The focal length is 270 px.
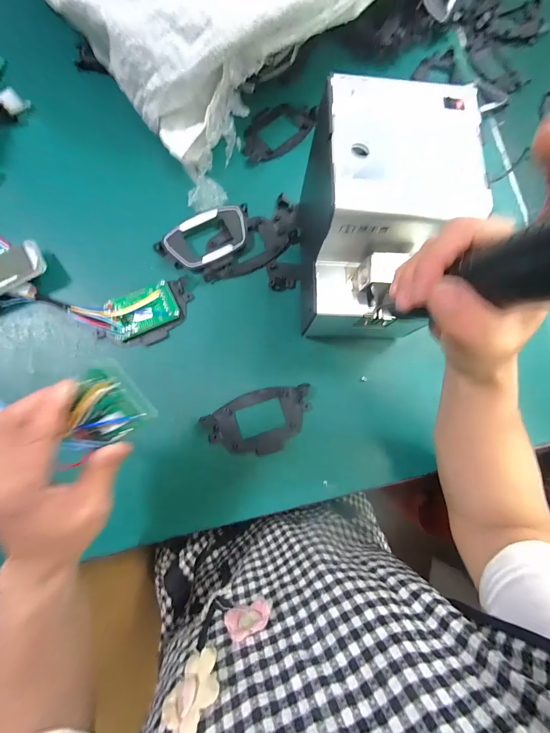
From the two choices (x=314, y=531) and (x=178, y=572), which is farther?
(x=178, y=572)

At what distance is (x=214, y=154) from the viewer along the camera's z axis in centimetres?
34.6

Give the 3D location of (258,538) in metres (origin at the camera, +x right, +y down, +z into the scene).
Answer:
(-0.020, 0.211, 0.336)

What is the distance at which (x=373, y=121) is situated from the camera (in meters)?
0.211

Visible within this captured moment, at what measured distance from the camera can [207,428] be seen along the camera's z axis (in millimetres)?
301

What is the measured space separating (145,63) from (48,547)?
17.59 inches

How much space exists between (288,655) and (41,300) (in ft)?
1.335

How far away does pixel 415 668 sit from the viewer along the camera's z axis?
0.173 m

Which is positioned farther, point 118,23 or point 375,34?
point 375,34

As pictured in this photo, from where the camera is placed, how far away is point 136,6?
0.865 ft

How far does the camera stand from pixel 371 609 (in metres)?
0.211

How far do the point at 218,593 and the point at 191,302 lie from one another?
1.005 feet

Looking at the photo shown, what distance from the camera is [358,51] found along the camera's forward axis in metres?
0.391

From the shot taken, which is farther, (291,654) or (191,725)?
(291,654)

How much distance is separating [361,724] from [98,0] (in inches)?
24.06

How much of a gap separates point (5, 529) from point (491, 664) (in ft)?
0.994

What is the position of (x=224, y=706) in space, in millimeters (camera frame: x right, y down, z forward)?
(-32, 216, 174)

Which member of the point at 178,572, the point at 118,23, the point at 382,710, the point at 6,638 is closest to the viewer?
the point at 382,710

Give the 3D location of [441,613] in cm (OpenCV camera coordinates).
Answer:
(12.6, 18.7, 20.7)

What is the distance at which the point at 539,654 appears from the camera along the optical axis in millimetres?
167

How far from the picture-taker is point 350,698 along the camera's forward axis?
168 mm

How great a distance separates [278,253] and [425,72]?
37.8cm

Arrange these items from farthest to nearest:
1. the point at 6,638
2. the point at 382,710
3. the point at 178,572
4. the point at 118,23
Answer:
the point at 178,572 → the point at 118,23 → the point at 6,638 → the point at 382,710
